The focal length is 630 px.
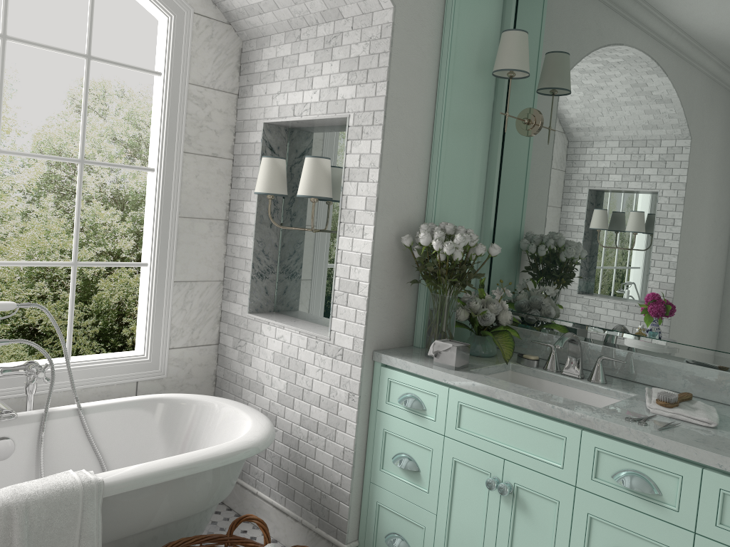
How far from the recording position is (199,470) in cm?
251

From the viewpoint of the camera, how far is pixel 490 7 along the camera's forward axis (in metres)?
3.31

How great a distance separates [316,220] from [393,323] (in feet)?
2.55

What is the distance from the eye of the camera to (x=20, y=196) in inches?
300

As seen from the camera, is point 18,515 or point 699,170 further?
point 699,170

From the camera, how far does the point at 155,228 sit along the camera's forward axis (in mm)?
3455

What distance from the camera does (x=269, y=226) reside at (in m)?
3.65

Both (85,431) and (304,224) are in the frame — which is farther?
(304,224)

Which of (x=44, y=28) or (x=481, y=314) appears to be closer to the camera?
(x=481, y=314)

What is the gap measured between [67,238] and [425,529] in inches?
268

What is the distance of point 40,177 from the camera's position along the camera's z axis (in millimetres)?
7769

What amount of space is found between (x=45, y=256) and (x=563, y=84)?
695cm

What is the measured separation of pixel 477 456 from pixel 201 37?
263 cm

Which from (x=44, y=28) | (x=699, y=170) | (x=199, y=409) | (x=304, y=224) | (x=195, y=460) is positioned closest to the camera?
(x=195, y=460)

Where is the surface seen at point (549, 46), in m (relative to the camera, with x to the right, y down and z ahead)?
(0.94, -1.02, 3.20)

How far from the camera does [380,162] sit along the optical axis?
2.92 m

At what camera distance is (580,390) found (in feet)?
9.17

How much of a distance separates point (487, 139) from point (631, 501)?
1934mm

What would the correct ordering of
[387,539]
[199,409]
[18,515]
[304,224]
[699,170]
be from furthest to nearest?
[304,224] → [199,409] → [387,539] → [699,170] → [18,515]

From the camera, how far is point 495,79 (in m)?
3.40

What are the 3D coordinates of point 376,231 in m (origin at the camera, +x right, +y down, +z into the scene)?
(0.05, -0.07, 2.95)

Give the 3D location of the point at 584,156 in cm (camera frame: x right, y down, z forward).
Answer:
(106, -44, 306)

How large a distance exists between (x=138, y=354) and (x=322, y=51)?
1.91 meters
